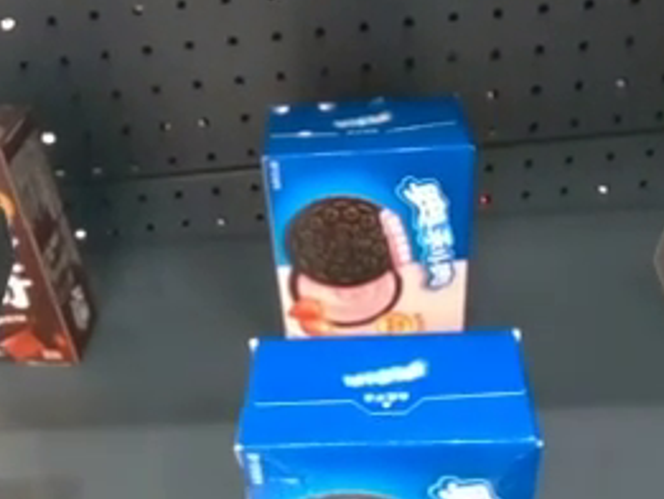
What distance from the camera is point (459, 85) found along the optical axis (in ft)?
1.701

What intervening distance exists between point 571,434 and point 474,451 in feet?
0.623

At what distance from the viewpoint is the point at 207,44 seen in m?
0.494

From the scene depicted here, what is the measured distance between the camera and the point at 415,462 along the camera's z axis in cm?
25.8

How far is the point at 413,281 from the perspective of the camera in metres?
0.442

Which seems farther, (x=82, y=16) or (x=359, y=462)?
(x=82, y=16)

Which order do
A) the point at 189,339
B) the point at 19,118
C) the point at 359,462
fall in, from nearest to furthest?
the point at 359,462 → the point at 19,118 → the point at 189,339

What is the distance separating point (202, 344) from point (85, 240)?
0.474ft

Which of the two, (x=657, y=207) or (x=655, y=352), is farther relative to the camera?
(x=657, y=207)

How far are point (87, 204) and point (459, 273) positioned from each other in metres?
0.272

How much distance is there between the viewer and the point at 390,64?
0.508 metres

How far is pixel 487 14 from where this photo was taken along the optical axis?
490 millimetres

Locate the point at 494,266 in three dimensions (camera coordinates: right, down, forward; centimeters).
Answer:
(10.3, 1.1, 53.6)

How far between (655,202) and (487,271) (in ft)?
0.430

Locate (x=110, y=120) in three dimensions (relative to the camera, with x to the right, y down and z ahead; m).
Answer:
(-0.141, -0.082, 0.528)

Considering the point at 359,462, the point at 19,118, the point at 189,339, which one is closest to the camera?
the point at 359,462

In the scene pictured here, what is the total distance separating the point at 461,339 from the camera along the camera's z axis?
284mm

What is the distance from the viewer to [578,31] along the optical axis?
1.637 ft

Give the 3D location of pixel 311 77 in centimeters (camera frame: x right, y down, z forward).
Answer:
(-1.2, -10.4, 51.1)

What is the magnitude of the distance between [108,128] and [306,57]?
0.137 m

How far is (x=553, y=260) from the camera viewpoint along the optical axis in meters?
0.534

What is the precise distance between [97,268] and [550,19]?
32.9 cm
